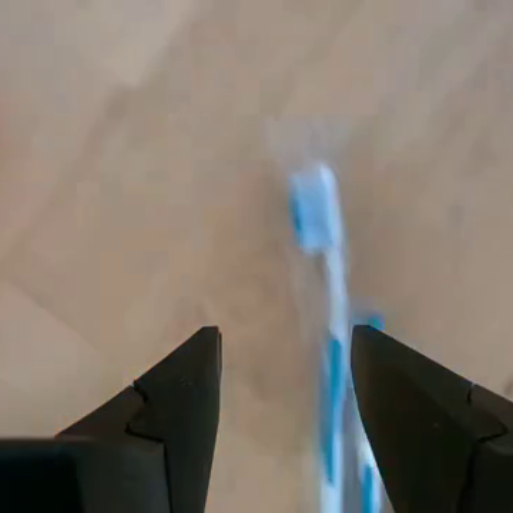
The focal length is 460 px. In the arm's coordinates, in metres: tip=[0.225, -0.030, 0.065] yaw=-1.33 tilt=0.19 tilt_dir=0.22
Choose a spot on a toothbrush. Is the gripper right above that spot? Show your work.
Toothbrush: pixel (317, 227)
Going straight down, the gripper lands at: (265, 278)
Gap right in the picture: about 0.021 m
Gap up in the picture: about 0.021 m
Picture right, in the arm's axes = (cos(yaw), sin(yaw)) = (cos(-1.33), sin(-1.33)) = (0.238, -0.971)
Picture up, in the arm's axes = (-sin(yaw), cos(yaw)) = (0.971, 0.238)
Move = gap right * picture right + gap up * picture up = 0.021 * (0.238, -0.971) + 0.021 * (0.971, 0.238) = (0.025, -0.015) m
Goal = tip + move = (0.225, -0.030) + (0.025, -0.015) = (0.250, -0.045) m
Distance to move = sqrt(0.025^2 + (-0.015)^2) = 0.029 m
Lined up (within 0.02 m)? 0.029 >= 0.02, so no
